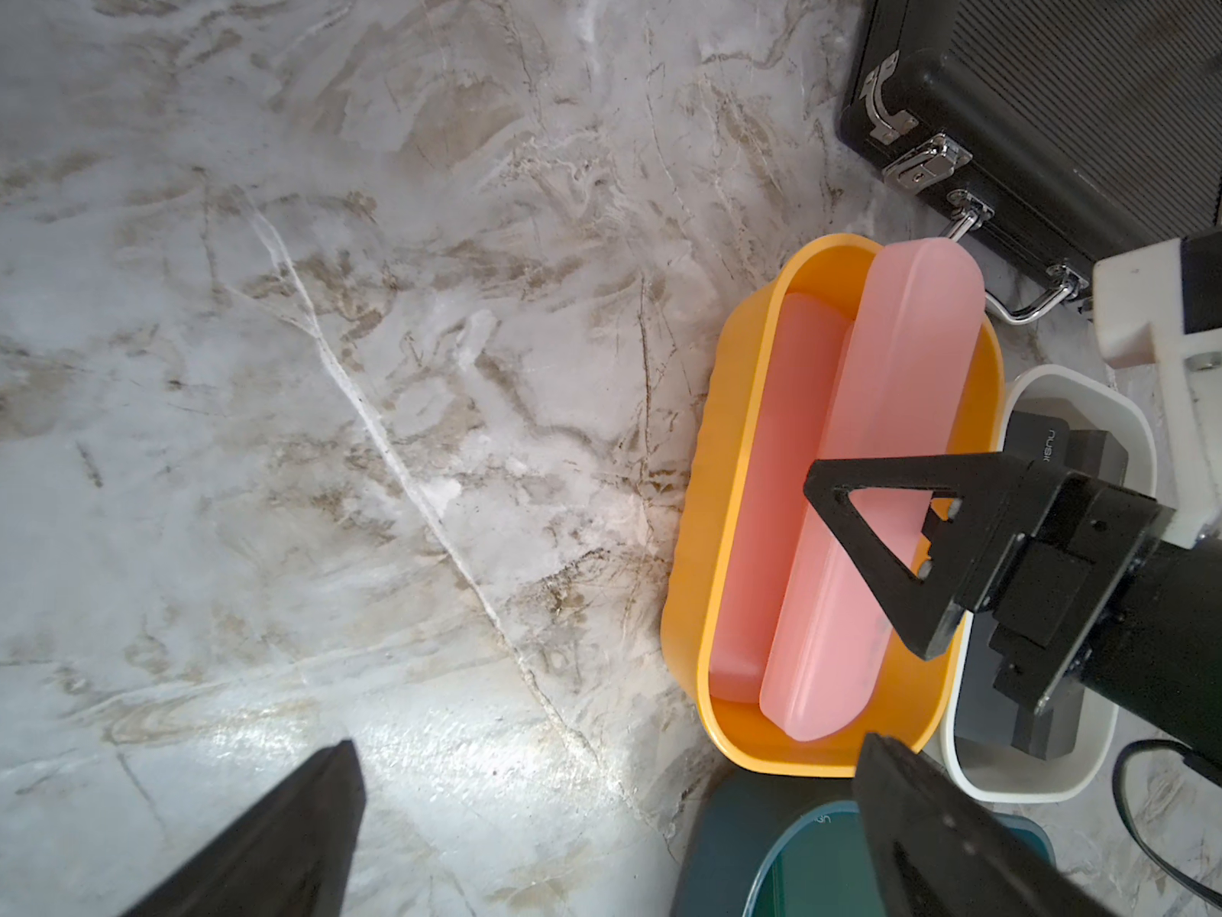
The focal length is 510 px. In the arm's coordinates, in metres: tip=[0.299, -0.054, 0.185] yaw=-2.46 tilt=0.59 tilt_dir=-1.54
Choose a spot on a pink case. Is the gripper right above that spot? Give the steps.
Pink case: at (916, 329)
Going straight down, the gripper lands at: (480, 581)
Error right in the image ≈ 0.167 m
Error up in the image ≈ 0.107 m
Image right, in the arm's axes = (cos(yaw), sin(yaw)) = (cos(-2.46), sin(-2.46)) = (-0.777, -0.630)
Image up, in the arm's axes = (-sin(yaw), cos(yaw)) = (0.630, -0.777)
Move = error right × image right + error up × image up = 0.167 × (-0.777, -0.630) + 0.107 × (0.630, -0.777) = (-0.062, -0.188) m
Goal = tip + move = (0.299, -0.054) + (-0.062, -0.188) = (0.237, -0.242) m
Length of the move = √((-0.062)² + (-0.188)²) = 0.198 m
Lined up (within 0.02 m)? 0.198 ≥ 0.02, so no
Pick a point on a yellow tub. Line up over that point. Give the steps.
Yellow tub: at (829, 265)
Going straight down, the gripper lands at: (480, 581)
Error right in the image ≈ 0.165 m
Error up in the image ≈ 0.148 m
Image right, in the arm's axes = (cos(yaw), sin(yaw)) = (cos(-2.46), sin(-2.46)) = (-0.777, -0.630)
Image up, in the arm's axes = (-sin(yaw), cos(yaw)) = (0.630, -0.777)
Move = error right × image right + error up × image up = 0.165 × (-0.777, -0.630) + 0.148 × (0.630, -0.777) = (-0.035, -0.219) m
Goal = tip + move = (0.299, -0.054) + (-0.035, -0.219) = (0.264, -0.273) m
Length of the move = √((-0.035)² + (-0.219)²) = 0.222 m
Already lined up (within 0.02 m)? 0.222 ≥ 0.02, so no
